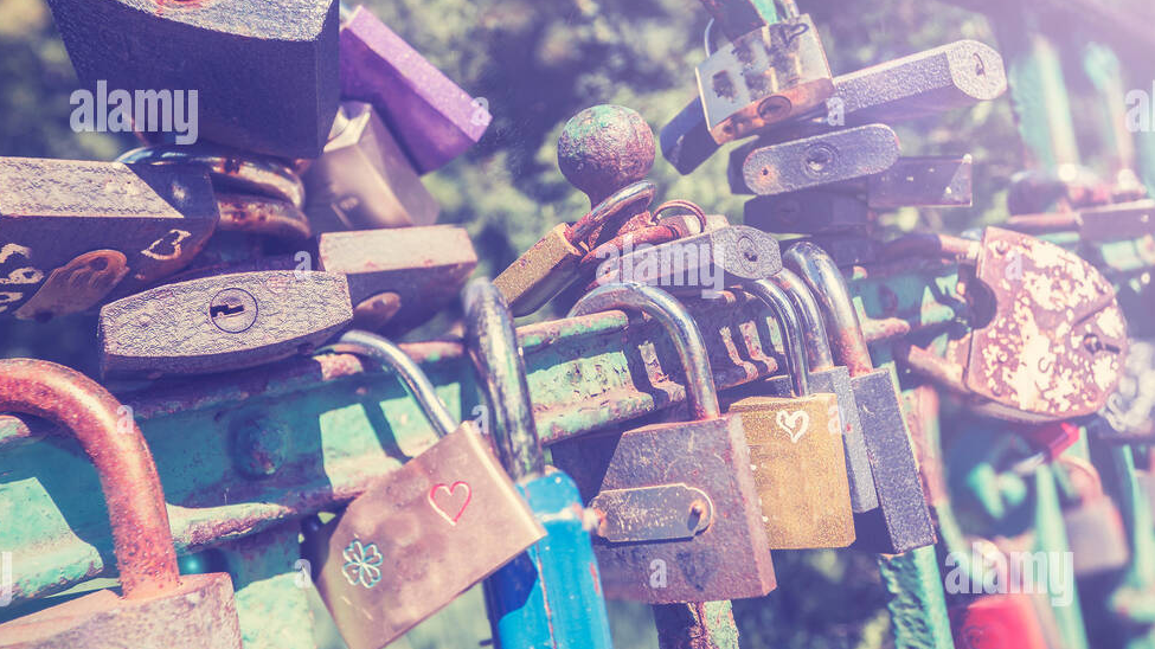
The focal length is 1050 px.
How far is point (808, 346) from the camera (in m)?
0.237
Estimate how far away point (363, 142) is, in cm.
22.6
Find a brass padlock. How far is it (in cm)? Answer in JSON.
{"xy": [418, 524], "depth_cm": 17.3}
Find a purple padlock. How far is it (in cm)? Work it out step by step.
Pixel: (408, 91)
Edge pixels: (341, 24), (464, 150)
Apparent size = √((464 − 341)² + (150 − 24)²) = 176 px
Real size ≈ 4.0 cm
Depth = focal length × real size / apparent size = 1050 × 4.0 / 176 = 23.9 cm
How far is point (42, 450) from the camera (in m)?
0.158
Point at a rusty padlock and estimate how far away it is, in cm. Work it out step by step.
Pixel: (673, 482)
Edge pixels: (635, 286), (694, 599)
Apparent size = √((694 − 635)² + (599 − 286)²) = 319 px
Real size ≈ 6.1 cm
Depth = focal length × real size / apparent size = 1050 × 6.1 / 319 = 20.1 cm
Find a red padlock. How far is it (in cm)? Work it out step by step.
Pixel: (1002, 635)
Edge pixels: (950, 628), (1050, 636)
Apparent size = √((1050 − 950)² + (636 − 628)²) = 100 px
Real size ≈ 3.0 cm
Depth = focal length × real size / apparent size = 1050 × 3.0 / 100 = 31.5 cm
